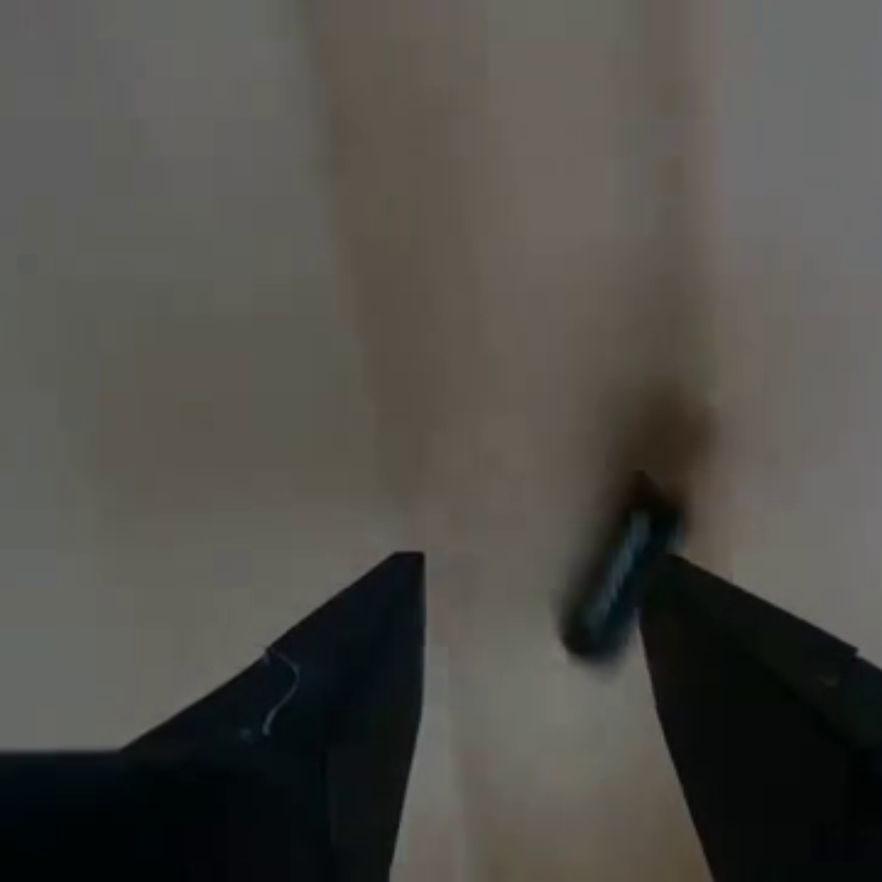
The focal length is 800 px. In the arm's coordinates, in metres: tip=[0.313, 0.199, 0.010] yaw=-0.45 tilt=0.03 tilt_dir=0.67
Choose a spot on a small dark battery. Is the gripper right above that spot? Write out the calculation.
Small dark battery: pixel (616, 576)
Spot straight below the gripper: (522, 535)
Gap right in the image ≈ 0.015 m
Gap up in the image ≈ -0.007 m
Image right, in the arm's axes = (cos(yaw), sin(yaw)) = (cos(-0.45), sin(-0.45)) = (0.900, -0.435)
Image up, in the arm's axes = (-sin(yaw), cos(yaw)) = (0.435, 0.900)
Move = gap right * image right + gap up * image up = 0.015 * (0.900, -0.435) + (-0.007) * (0.435, 0.900) = (0.010, -0.013) m
Goal = tip + move = (0.313, 0.199) + (0.010, -0.013) = (0.323, 0.186) m
Length of the move = sqrt(0.010^2 + (-0.013)^2) = 0.016 m
Lined up (within 0.02 m)? 0.016 < 0.02, so yes
